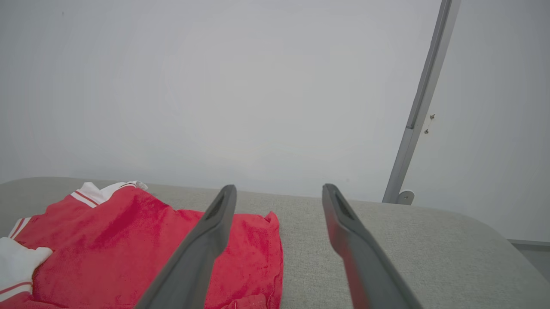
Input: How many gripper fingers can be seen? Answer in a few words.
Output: Two fingers
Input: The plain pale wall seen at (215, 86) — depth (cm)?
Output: The depth is 50.7cm.
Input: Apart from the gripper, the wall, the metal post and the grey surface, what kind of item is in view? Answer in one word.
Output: Clothing
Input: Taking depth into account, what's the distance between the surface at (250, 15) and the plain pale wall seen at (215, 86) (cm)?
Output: The distance is about 17.1cm.
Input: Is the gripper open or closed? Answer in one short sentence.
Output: The gripper is open.
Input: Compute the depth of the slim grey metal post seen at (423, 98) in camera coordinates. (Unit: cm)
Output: Depth: 54.0cm.
